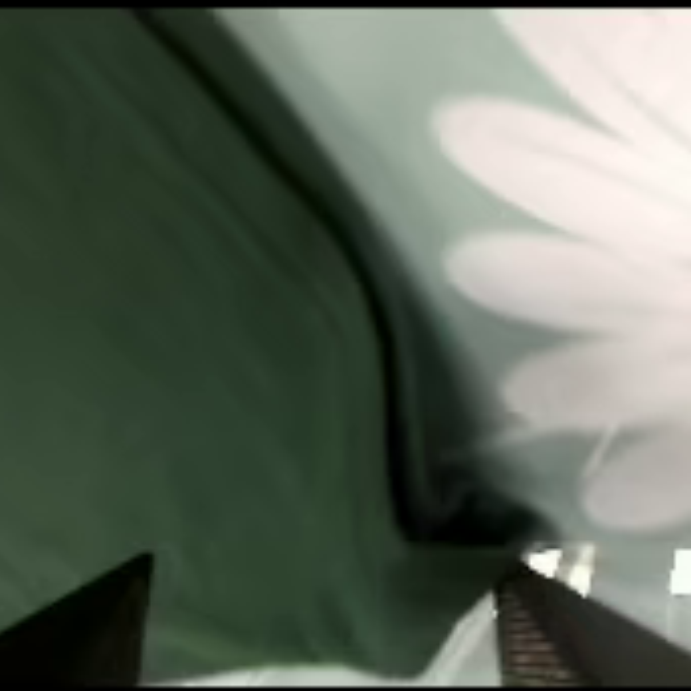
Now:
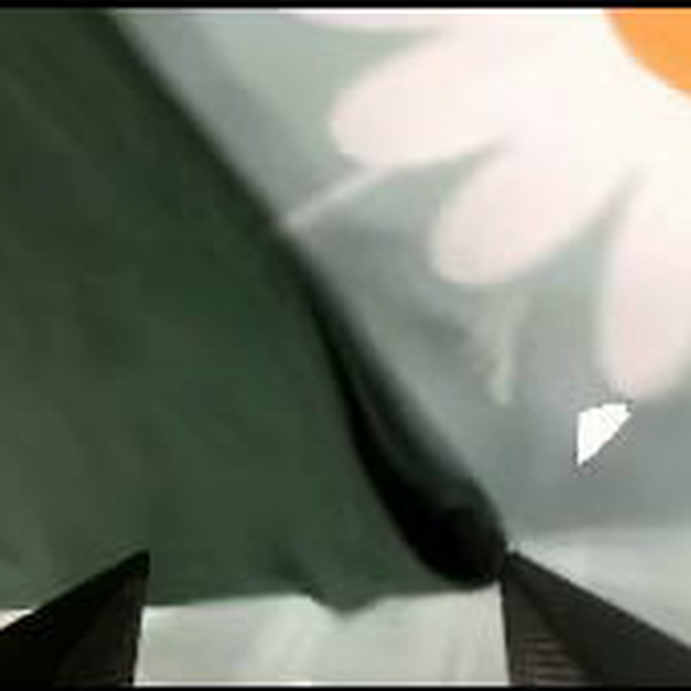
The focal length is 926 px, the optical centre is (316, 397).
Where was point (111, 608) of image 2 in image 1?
on the gripper
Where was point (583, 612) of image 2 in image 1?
on the gripper
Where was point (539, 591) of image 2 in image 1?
on the gripper
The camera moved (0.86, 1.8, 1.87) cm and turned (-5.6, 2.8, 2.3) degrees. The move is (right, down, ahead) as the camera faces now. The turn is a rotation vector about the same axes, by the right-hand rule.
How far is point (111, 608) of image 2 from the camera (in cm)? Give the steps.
Match in image 1: it moves with the camera, so can't triangulate
Depth by eye ≈ 16.5 cm
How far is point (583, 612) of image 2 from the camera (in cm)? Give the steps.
Match in image 1: it moves with the camera, so can't triangulate
Depth by eye ≈ 16.0 cm
